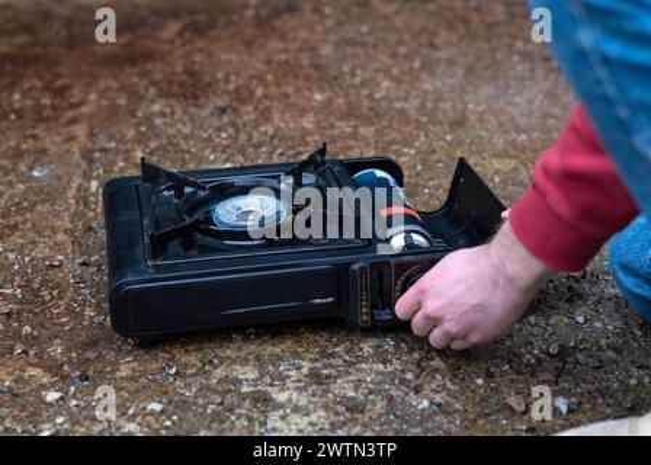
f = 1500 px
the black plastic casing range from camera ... 1.38 metres
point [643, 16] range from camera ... 1.05 metres
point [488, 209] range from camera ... 1.50 metres
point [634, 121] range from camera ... 1.05 metres
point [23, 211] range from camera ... 1.76 metres
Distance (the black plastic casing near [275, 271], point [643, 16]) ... 0.46 metres
